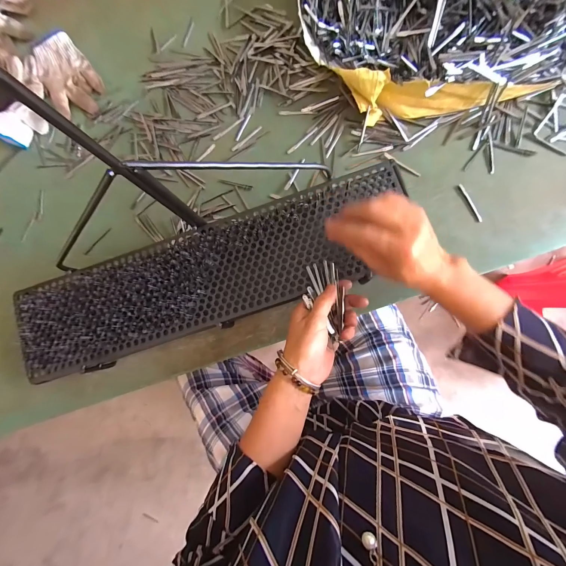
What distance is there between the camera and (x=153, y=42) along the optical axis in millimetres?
534

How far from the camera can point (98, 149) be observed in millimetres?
222

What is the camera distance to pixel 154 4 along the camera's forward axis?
1.761 feet

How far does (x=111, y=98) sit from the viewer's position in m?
0.528

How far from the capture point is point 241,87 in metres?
0.498

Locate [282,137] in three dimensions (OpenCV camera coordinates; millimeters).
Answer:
(-1, -255, 480)

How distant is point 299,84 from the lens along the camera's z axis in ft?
1.609

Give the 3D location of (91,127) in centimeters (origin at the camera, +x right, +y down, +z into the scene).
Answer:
(-36.8, -29.9, 52.9)

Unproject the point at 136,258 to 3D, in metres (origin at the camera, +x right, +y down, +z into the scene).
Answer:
(-0.216, -0.037, 0.404)

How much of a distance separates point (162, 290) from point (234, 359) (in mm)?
257

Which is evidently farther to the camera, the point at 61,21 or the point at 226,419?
the point at 61,21

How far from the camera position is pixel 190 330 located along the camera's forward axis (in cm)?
39.3

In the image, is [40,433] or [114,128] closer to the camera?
[114,128]

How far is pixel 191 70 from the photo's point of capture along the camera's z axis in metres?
0.518

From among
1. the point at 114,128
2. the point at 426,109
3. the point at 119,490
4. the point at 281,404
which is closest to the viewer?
the point at 281,404

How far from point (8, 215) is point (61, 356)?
1.080 feet

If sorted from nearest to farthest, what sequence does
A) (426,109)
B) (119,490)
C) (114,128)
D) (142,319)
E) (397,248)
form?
(397,248) < (142,319) < (426,109) < (114,128) < (119,490)

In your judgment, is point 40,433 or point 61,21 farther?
point 40,433

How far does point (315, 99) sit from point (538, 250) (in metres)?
0.436

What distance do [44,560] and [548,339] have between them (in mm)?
1934

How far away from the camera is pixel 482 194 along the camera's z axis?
43.4 centimetres

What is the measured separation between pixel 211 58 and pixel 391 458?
68.4 cm

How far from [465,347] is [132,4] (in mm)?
843
